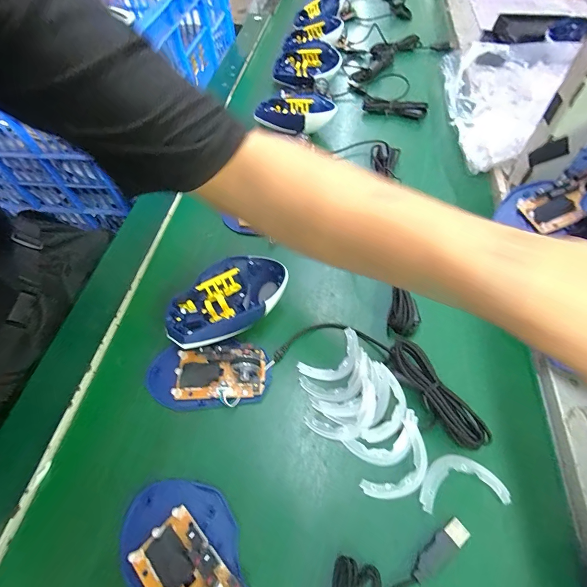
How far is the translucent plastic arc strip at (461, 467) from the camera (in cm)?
24.5
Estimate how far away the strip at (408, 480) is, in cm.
25.0
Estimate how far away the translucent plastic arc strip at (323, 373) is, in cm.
30.5
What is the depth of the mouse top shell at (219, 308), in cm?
32.3
